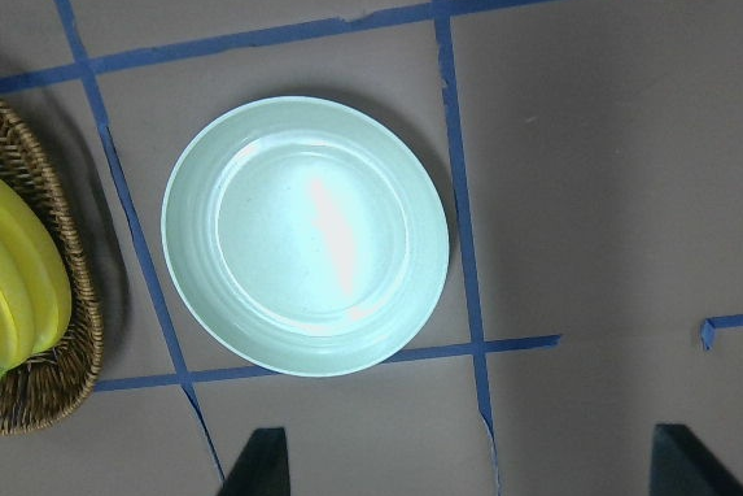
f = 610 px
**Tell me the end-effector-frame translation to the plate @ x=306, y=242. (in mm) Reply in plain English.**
101 millimetres left, 17 millimetres up and 276 millimetres forward to reach the plate.

